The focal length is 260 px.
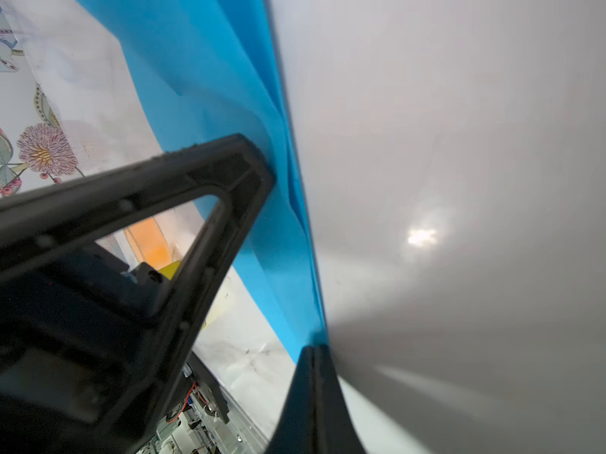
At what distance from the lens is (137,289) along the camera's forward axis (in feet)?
0.287

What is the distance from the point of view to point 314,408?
0.221 feet

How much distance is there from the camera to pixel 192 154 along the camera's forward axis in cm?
6.2

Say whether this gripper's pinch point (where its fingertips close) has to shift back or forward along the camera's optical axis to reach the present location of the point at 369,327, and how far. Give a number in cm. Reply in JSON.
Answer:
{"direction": "back", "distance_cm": 2.3}

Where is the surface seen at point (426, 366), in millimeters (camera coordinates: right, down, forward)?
(31, 33, 64)

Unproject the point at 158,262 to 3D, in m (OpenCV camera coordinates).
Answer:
(-0.116, 0.027, 0.212)

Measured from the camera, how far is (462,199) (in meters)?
0.041

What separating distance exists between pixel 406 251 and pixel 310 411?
0.150ft

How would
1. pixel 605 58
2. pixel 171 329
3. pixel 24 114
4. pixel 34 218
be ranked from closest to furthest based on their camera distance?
pixel 605 58 → pixel 34 218 → pixel 171 329 → pixel 24 114

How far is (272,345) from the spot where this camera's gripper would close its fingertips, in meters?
0.045

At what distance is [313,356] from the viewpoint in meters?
0.087

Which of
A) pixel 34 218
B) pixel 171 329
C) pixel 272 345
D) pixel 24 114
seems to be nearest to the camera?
pixel 34 218

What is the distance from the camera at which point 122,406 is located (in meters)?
0.069

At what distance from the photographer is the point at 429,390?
6.6 centimetres

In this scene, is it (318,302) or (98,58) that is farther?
(98,58)

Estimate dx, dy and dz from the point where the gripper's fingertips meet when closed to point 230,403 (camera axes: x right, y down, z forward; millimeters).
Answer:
(-91, 155, 226)

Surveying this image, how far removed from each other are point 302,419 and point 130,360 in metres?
0.048

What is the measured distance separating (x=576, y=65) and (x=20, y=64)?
2.395ft

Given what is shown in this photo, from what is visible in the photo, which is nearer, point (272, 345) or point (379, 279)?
point (379, 279)

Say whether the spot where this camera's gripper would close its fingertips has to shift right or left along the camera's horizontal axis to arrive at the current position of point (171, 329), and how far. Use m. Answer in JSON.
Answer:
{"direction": "left", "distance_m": 0.039}

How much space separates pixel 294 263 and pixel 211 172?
38 mm

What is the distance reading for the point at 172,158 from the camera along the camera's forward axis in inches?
2.45

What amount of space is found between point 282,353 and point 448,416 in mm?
81

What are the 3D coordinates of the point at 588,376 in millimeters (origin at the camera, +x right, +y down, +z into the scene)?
(46, 22, 40)

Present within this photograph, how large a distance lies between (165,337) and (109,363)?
0.015m

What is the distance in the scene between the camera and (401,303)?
6.1 centimetres

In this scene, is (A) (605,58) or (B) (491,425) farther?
(B) (491,425)
